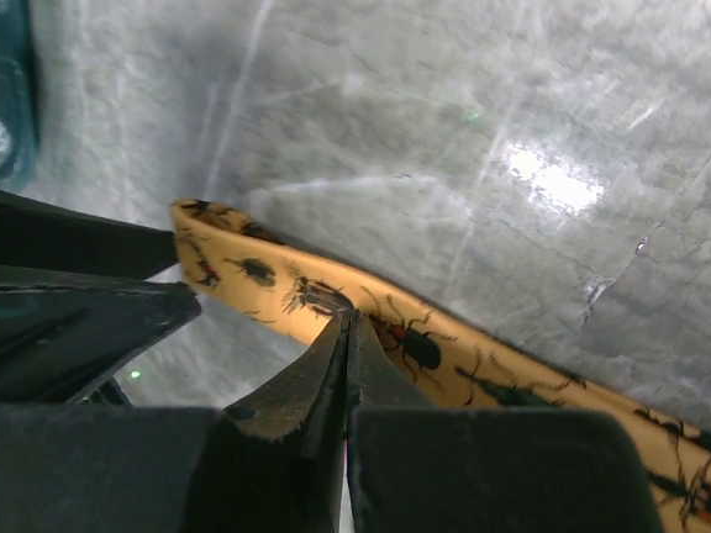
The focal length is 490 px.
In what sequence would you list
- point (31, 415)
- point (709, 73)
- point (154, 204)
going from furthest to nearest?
point (154, 204), point (709, 73), point (31, 415)

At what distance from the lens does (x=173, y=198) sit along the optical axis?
0.228m

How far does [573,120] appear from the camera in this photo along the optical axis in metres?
0.095

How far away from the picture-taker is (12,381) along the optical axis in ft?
0.491

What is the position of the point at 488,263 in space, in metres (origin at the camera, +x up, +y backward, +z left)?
(0.001, -0.119, -0.033)

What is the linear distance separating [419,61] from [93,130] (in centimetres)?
22.8

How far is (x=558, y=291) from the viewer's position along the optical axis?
0.355 feet

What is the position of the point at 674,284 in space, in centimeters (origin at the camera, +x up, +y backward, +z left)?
(-0.3, -9.1, -6.1)

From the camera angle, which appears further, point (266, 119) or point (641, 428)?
point (266, 119)

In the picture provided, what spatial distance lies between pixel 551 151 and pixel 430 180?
0.032 metres

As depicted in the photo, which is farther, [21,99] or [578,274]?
[21,99]

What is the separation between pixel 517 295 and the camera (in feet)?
0.380

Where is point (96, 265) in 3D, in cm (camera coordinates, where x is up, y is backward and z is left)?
(0.0, -19.5, 10.3)

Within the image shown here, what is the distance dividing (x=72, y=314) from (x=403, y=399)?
0.121 meters

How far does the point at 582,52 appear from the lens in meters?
0.090

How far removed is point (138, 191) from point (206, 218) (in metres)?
0.094

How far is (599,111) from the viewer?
91 millimetres

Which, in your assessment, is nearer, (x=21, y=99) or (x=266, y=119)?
(x=266, y=119)

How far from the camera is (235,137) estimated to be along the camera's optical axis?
7.05 inches

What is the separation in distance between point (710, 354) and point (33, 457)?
0.106 meters

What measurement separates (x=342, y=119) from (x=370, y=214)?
28 millimetres

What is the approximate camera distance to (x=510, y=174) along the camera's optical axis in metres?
0.108

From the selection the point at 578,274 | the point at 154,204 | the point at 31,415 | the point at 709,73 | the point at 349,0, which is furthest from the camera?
the point at 154,204
